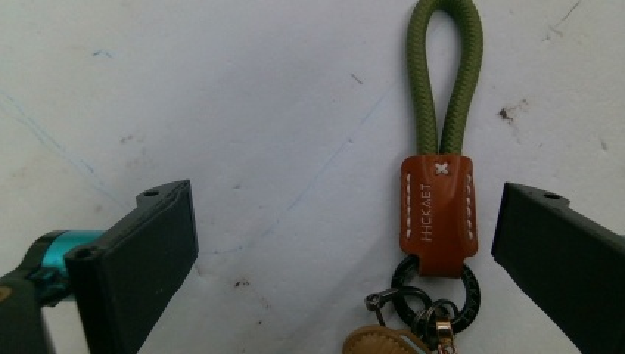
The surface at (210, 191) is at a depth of 11.2 cm.
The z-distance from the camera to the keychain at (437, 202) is 10.1 cm.
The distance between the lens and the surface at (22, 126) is 11.4 cm.
